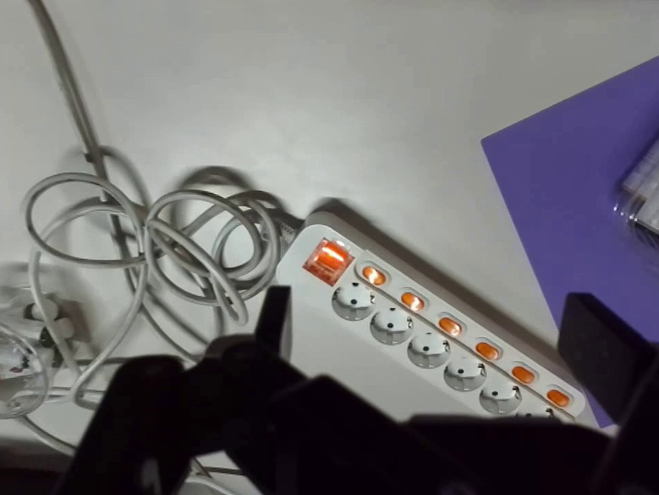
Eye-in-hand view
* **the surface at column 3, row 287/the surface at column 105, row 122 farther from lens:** the surface at column 3, row 287
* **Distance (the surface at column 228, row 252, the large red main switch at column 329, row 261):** 4.4 inches
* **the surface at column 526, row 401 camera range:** 18.8 inches
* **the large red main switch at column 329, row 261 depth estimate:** 17.4 inches
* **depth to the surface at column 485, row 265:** 18.4 inches
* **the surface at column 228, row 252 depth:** 19.4 inches
